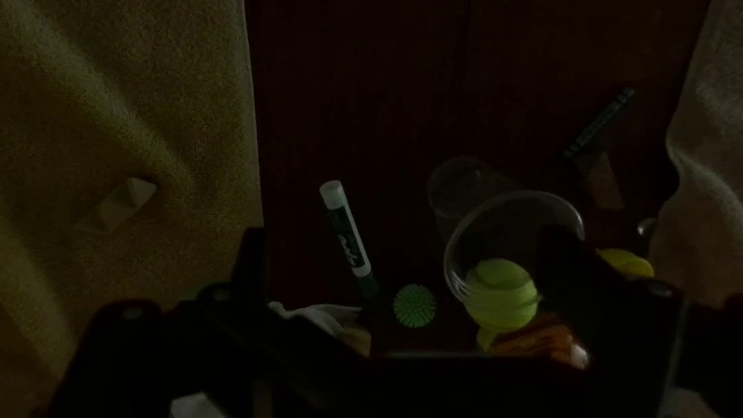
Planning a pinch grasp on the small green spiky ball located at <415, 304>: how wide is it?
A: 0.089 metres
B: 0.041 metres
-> B: 0.041 metres
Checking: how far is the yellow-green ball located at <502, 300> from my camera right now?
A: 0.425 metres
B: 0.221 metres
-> A: 0.425 metres
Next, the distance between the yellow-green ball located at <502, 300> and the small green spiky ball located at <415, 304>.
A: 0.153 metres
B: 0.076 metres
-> B: 0.076 metres
